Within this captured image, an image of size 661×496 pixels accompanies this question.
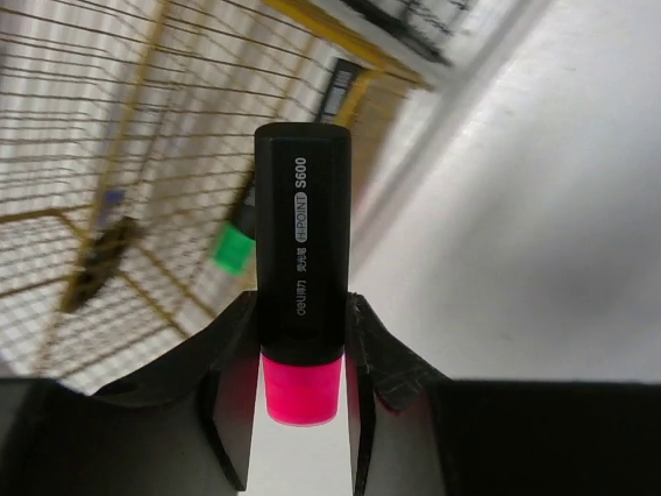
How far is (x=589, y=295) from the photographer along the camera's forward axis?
272 mm

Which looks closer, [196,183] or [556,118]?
[556,118]

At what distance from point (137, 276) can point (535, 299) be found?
1.074ft

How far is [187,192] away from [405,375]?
0.327m

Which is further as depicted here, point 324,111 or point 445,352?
point 445,352

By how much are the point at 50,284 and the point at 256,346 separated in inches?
17.96

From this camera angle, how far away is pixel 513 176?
0.274 meters

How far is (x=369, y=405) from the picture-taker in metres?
0.065

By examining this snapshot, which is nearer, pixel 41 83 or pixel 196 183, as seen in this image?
pixel 196 183

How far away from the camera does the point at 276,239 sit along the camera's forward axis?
0.124 meters

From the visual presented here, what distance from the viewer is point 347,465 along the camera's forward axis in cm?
37.6

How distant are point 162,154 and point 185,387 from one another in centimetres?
32.1

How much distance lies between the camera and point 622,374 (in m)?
0.275

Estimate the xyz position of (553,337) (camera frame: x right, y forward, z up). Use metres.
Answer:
(0.139, 0.286, -0.056)

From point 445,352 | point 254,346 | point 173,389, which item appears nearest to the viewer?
point 173,389

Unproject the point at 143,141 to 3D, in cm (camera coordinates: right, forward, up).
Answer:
(-14.0, 34.0, 8.0)

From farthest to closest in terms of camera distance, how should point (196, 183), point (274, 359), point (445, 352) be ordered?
point (196, 183), point (445, 352), point (274, 359)

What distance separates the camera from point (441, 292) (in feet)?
1.012

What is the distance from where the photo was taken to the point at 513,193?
0.276 m

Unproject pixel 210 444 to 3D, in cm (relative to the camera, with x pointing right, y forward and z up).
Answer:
(-2.1, 7.8, -3.4)

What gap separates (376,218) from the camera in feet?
1.035

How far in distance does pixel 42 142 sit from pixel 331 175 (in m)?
0.430

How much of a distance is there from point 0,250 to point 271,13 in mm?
424
